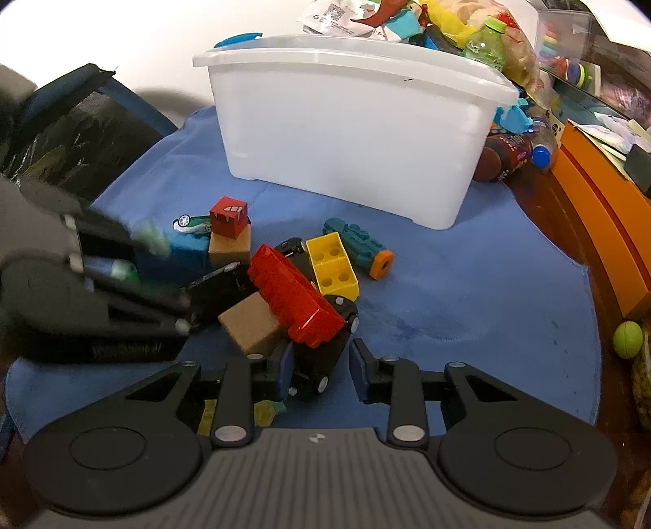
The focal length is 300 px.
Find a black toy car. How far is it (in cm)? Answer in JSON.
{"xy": [322, 361], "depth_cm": 14.5}
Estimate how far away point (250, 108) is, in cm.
23.3
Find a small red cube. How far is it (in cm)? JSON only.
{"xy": [228, 216], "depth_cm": 19.5}
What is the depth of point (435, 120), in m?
0.183
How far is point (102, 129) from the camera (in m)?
0.546
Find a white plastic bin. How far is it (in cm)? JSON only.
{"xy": [350, 134], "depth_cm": 22.1}
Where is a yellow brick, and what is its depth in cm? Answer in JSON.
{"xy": [332, 264], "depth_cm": 20.0}
